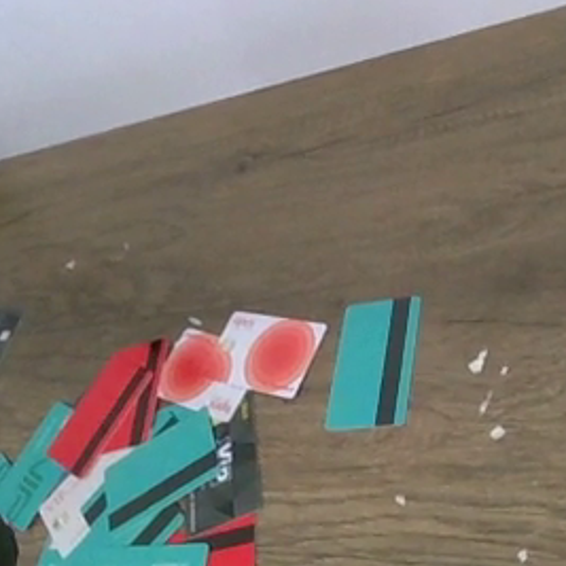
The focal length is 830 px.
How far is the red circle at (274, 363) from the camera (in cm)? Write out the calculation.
Actual size ~ 5.1 cm
Endpoints: (258, 389), (300, 322)
Size in the image = sqrt((300 - 258)**2 + (389 - 322)**2) = 79 px
Distance = focal length * actual size / size in the image = 830 * 5.1 / 79 = 53.6 cm
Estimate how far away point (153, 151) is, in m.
0.761
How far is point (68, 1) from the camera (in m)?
0.693
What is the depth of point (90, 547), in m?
0.524
